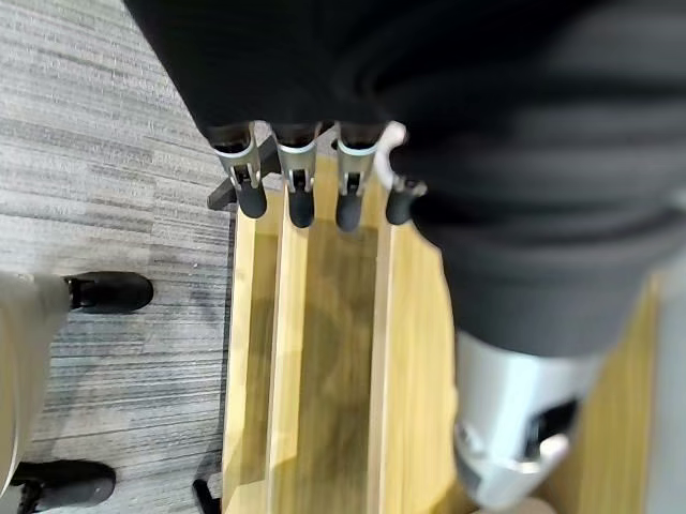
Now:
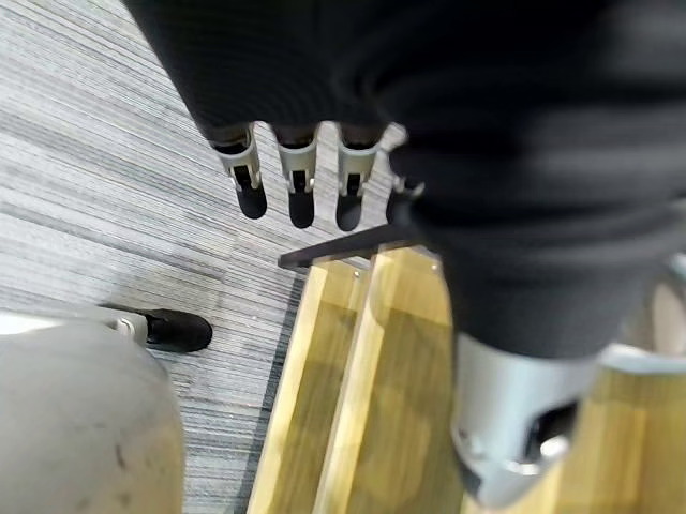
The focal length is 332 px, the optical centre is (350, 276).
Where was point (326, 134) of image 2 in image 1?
hidden
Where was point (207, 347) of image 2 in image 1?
[151, 302]
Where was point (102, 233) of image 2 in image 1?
[2, 203]
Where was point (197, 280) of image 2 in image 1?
[122, 236]
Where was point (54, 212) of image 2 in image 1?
out of view
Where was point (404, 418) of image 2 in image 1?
[340, 320]
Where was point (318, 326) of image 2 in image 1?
[258, 260]
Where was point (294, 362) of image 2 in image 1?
[239, 302]
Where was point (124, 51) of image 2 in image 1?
out of view
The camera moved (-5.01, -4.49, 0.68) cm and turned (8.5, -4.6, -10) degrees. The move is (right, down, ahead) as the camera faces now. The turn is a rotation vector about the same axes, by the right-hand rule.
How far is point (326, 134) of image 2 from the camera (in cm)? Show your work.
Same point in image 1: hidden, so can't triangulate
Estimated depth ~ 62.5 cm
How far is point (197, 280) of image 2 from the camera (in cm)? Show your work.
Same point in image 1: (122, 236)
Lens distortion: small
Corrected for the turn = (122, 236) rotated by (-8.5, 4.6, 10) degrees = (168, 252)
Shift in x = 168 - 197 = -29 px
Pixels from centre = 168 - 350 = -182 px
Depth = (focal length * move right - pixels from centre * move ahead) / shift = (332 * (-5.01) - (-182) * 0.68) / (-29) = (-1663.32 - (-123.76)) / (-29) = -1539.56 / (-29) = 53.1 cm
